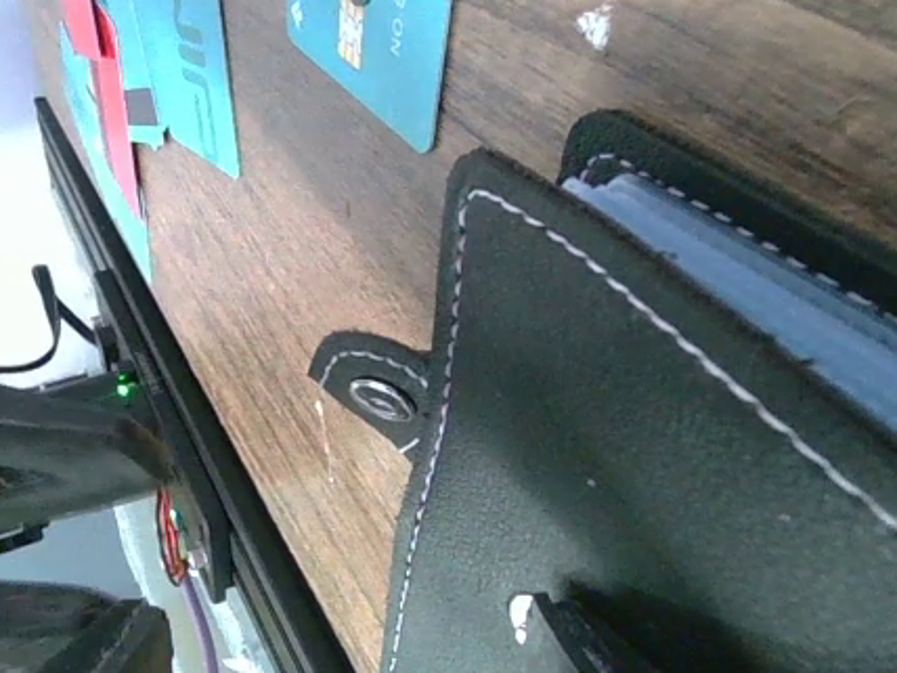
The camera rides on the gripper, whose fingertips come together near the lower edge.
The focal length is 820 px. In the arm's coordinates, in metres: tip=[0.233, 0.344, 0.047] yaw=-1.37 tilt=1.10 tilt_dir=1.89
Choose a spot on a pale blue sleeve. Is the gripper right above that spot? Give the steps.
Pale blue sleeve: at (847, 300)
Where the gripper would land: (486, 591)
Gap right in the image ≈ 0.023 m
Gap up in the image ≈ 0.048 m
Image right, in the arm's axes = (cos(yaw), sin(yaw)) = (cos(-1.37), sin(-1.37)) = (0.199, -0.980)
Image up, in the arm's axes = (-sin(yaw), cos(yaw)) = (0.980, 0.199)
Move = gap right · image right + gap up · image up = 0.023 · (0.199, -0.980) + 0.048 · (0.980, 0.199) = (0.052, -0.013) m
Goal = tip + move = (0.233, 0.344) + (0.052, -0.013) = (0.285, 0.331) m
Length of the move = √(0.052² + (-0.013)²) = 0.054 m
Lined up (within 0.02 m)? 0.054 ≥ 0.02, so no
